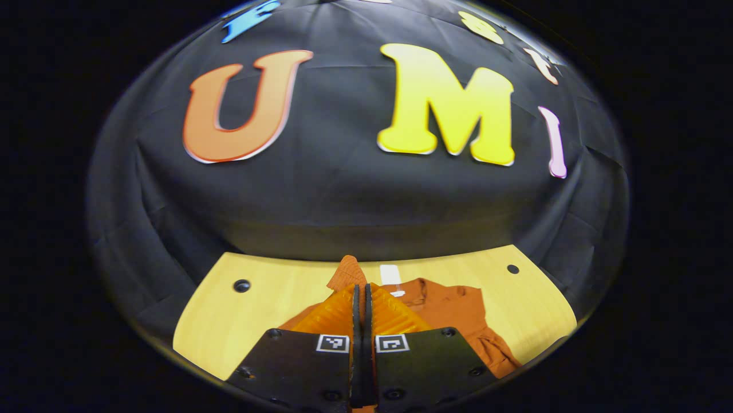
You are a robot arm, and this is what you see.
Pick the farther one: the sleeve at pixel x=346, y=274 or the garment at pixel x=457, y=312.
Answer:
the garment
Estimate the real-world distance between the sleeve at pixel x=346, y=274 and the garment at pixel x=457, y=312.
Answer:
0.330 meters
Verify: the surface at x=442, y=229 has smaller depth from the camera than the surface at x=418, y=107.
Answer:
no
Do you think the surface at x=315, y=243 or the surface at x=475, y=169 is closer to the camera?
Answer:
the surface at x=475, y=169
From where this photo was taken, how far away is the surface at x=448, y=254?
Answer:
0.532 meters
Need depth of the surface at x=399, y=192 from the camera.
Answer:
0.375 meters
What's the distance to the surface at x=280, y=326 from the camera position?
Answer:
0.280 meters
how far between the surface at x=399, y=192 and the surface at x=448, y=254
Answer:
0.322 meters
